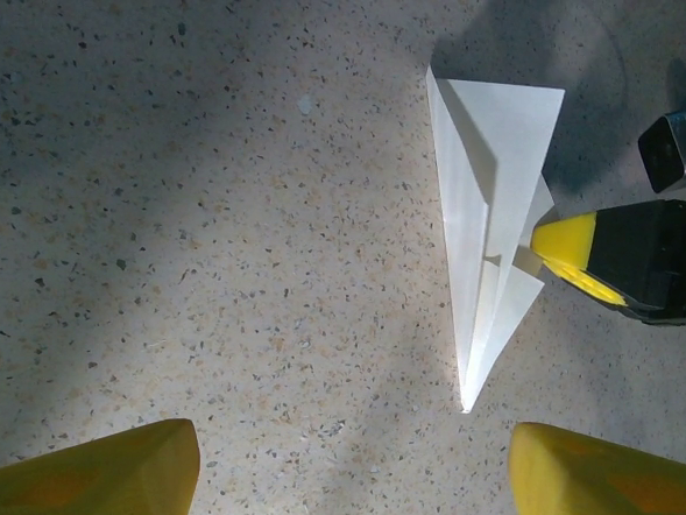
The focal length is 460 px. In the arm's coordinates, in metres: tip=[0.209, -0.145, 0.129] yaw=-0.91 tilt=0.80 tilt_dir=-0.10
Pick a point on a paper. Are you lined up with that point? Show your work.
Paper: pixel (492, 128)
Where the gripper would land if it went straight down: (188, 376)
Offset right in the picture ≈ 0.155 m
Offset up in the picture ≈ 0.133 m
Picture right, in the arm's axes = (cos(yaw), sin(yaw)) = (cos(-0.91), sin(-0.91)) = (0.614, -0.790)
Picture up, in the arm's axes = (-sin(yaw), cos(yaw)) = (0.790, 0.614)
Move = offset right × picture right + offset up × picture up = 0.155 × (0.614, -0.790) + 0.133 × (0.790, 0.614) = (0.200, -0.041) m
Target = tip + move = (0.209, -0.145) + (0.200, -0.041) = (0.409, -0.186) m
Length of the move = √(0.200² + (-0.041)²) = 0.204 m
Lined up (within 0.02 m)? 0.204 ≥ 0.02, so no
